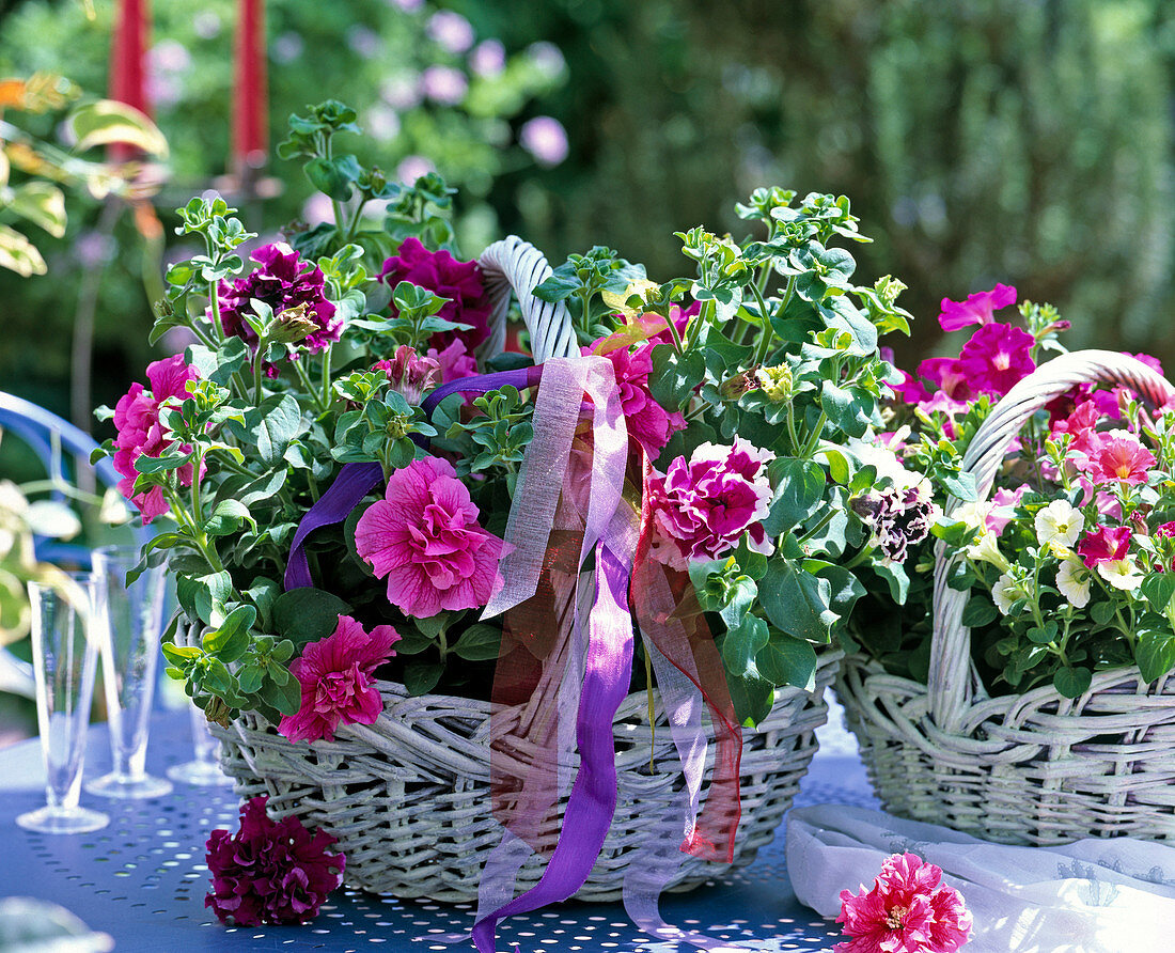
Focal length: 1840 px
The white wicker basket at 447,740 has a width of 351 mm.
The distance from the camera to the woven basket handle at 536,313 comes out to 1023 mm.
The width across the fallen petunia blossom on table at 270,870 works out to 72 mm.
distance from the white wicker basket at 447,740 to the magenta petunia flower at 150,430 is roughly 232 mm
